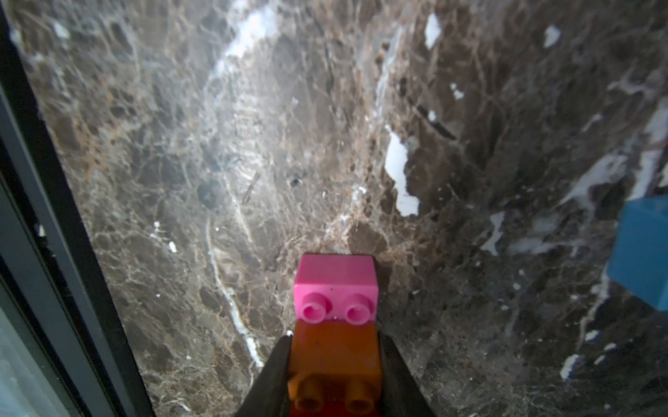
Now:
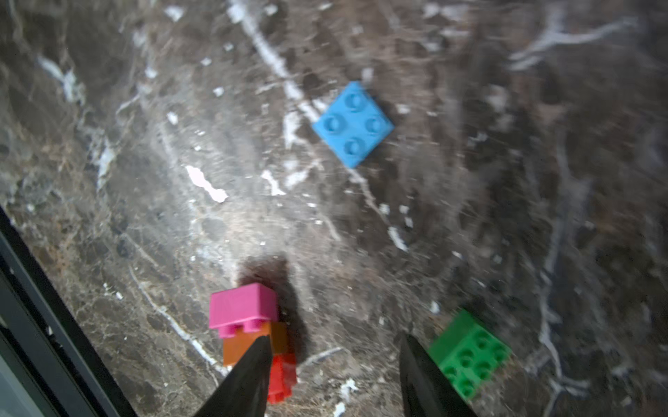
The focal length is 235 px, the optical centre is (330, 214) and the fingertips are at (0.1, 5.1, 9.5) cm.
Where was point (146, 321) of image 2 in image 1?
[198, 293]
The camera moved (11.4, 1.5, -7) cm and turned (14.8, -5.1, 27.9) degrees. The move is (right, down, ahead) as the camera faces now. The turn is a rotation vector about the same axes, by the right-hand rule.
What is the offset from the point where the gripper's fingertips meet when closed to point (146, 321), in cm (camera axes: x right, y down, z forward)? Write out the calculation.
Match in image 1: (198, 293)
Lens distortion: small
With the camera's turn undone = (198, 293) rotated by (-14.8, 5.1, -27.9) degrees = (278, 420)
Disparity in x = 278 − 146 = 132 px
Pixels from centre = 278 − 330 = -52 px
Depth = (focal length × move right − pixels from centre × move ahead) ÷ disparity = (235 × 11.4 − (-52) × (-7)) ÷ 132 = (2679 − 364) ÷ 132 = 2315 ÷ 132 = 17.5 cm
Right of the camera ≈ -13.7 cm
Down from the camera ≈ 7.6 cm
From the fingertips = (right, down, depth) − fingertips = (-13.7, 7.6, 17.5) − (0.1, 5.1, 9.5) = (-13.8, 2.5, 8.0) cm
Between the fingers? no
